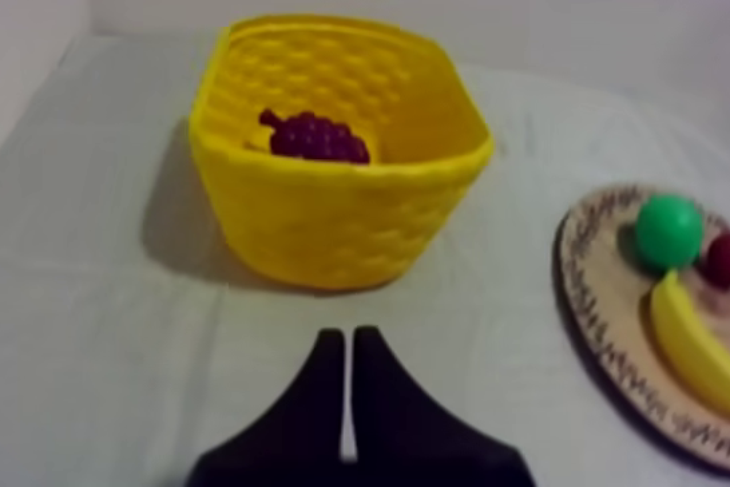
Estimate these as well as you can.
> If a list named the yellow basket at (330,224) as the bulky one and the small red fruit at (726,260) as the compact one, would the list contain an error?
no
> Suppose the arm on whichever side of the frame is closer handles the small red fruit at (726,260). Is that the left-side arm?
no
> If a hook dragged the small red fruit at (726,260) horizontally until it reached the nearer side edge of the picture, would it move right or left?
right
> Which way should the round wooden board at (604,286) be pushed to move it toward the nearest side edge of the photo, right or left?
right
> Suppose the right arm holds the small red fruit at (726,260) and the left arm holds the yellow basket at (330,224), each across its width. Which arm has its fingers farther apart, right arm or left arm?
left arm
